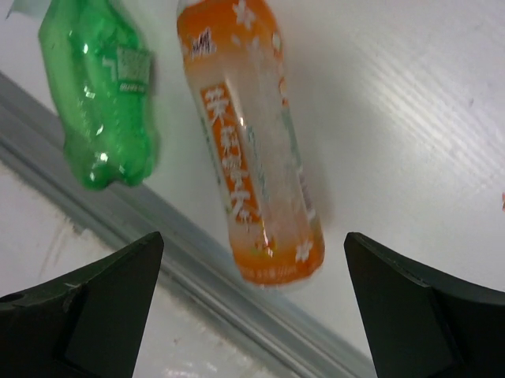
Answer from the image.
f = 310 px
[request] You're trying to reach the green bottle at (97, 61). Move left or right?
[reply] Left
